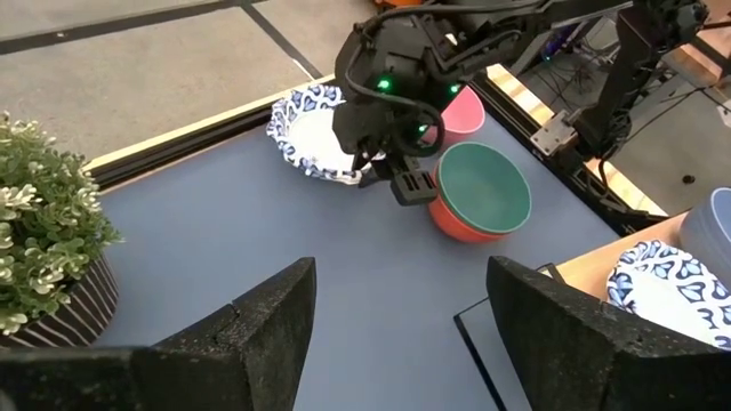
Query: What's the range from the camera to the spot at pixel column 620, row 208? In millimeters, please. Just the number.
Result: 724
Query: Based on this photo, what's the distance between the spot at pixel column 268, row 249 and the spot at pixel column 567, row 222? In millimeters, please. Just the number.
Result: 544
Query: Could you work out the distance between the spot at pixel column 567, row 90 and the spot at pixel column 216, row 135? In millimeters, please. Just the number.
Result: 2792
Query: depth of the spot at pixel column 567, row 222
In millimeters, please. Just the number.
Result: 687
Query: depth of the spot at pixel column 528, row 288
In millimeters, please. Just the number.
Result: 83
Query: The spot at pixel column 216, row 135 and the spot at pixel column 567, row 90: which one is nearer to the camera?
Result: spot at pixel column 216, row 135
